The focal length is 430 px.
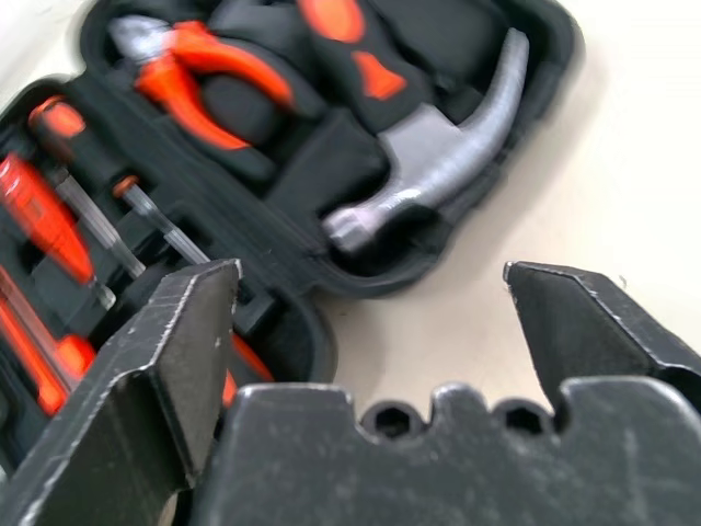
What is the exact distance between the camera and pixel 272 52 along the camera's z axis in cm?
18.4

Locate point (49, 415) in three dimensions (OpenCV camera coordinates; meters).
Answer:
(-0.118, 0.063, 0.171)

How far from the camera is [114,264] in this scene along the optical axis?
0.182m

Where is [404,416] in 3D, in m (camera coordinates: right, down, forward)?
(0.008, 0.021, 0.057)

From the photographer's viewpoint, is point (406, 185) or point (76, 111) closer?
point (406, 185)

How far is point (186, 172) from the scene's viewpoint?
0.179m

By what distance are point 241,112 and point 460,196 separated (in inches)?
3.88

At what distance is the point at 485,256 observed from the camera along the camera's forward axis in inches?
6.92

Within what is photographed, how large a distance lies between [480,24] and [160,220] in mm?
151

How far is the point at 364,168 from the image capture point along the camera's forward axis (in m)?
0.168

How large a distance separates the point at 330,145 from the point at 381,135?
2.1 centimetres

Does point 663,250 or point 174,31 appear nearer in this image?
point 663,250

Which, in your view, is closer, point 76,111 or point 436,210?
point 436,210

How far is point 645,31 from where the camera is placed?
18.1cm

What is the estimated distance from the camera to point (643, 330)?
0.064 meters

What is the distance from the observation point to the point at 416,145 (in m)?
0.167

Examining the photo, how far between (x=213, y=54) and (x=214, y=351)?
14.9 centimetres

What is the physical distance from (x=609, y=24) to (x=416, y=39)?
8.5 cm

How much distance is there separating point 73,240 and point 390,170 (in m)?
0.137

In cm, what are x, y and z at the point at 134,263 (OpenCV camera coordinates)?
(-8.9, 0.2, 18.1)

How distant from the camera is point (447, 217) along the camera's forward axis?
6.27 inches
